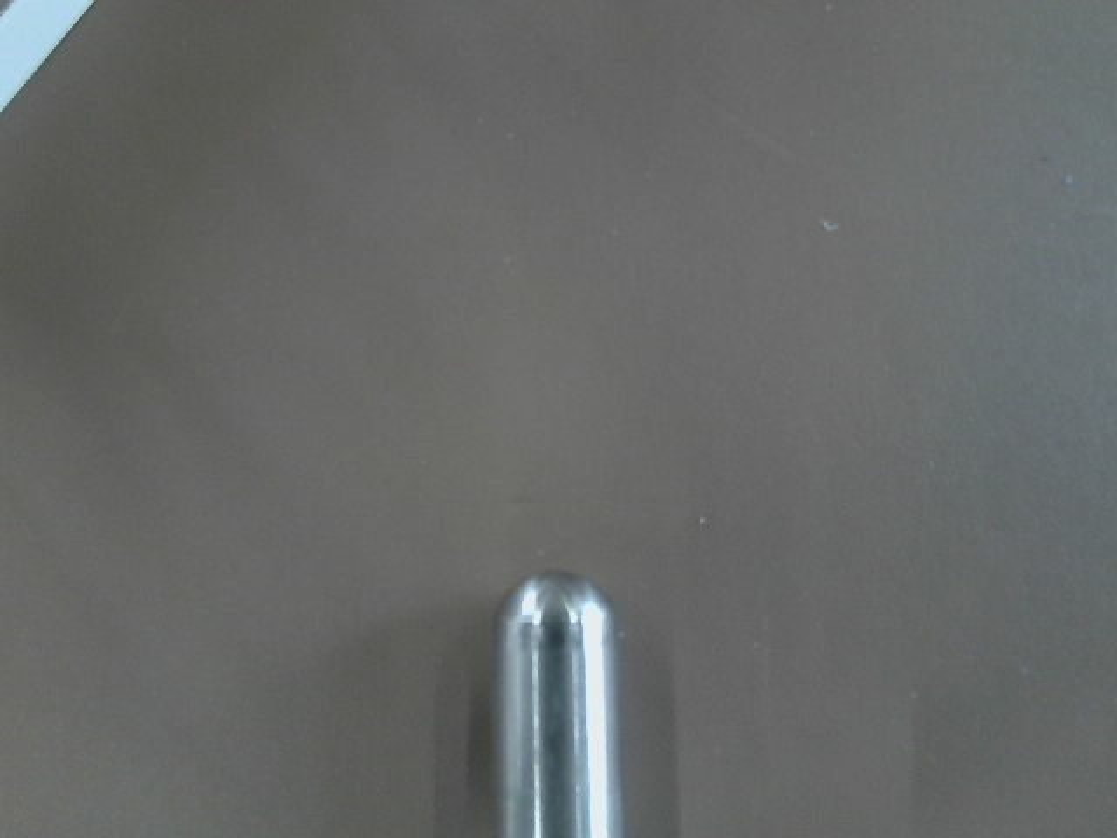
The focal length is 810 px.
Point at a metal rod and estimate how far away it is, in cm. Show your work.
Location: (561, 697)
Edges: (496, 708), (618, 705)
Span in the image = sqrt((618 - 496)^2 + (708 - 705)^2) = 122 px
True span ≈ 2.4 cm
Distance = focal length * true span / span in the image = 810 * 2.4 / 122 = 15.9 cm
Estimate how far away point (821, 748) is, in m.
0.163
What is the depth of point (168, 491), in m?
0.173
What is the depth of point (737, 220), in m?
0.173
